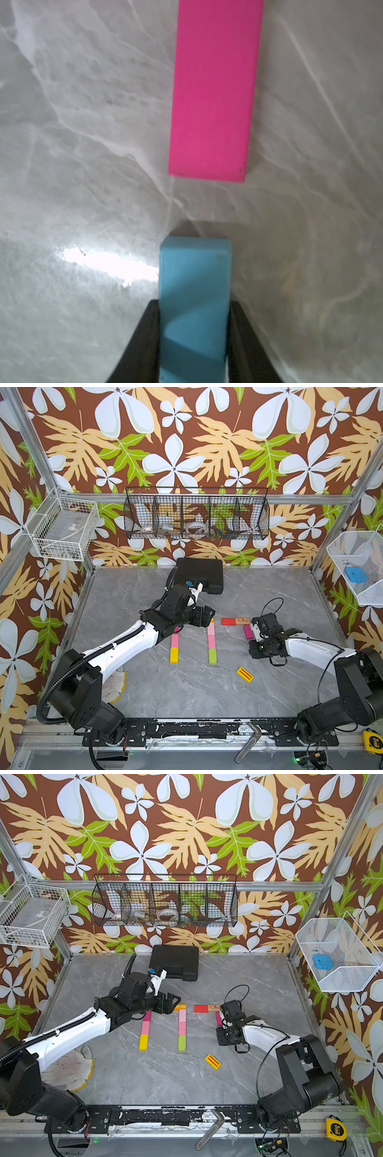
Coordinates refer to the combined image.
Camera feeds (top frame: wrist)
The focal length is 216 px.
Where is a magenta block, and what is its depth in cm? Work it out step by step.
Location: (214, 89)
Edges: (173, 84), (254, 91)
Size in pixels = √((254 - 173)² + (91 - 84)²) = 81 px
True size ≈ 2.8 cm
Depth = focal length × true size / size in pixels = 216 × 2.8 / 81 = 7.5 cm
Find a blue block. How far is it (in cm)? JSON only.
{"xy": [194, 264], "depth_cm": 8.5}
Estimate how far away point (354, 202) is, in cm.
8.9
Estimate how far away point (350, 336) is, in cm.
9.6
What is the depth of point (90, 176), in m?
0.098
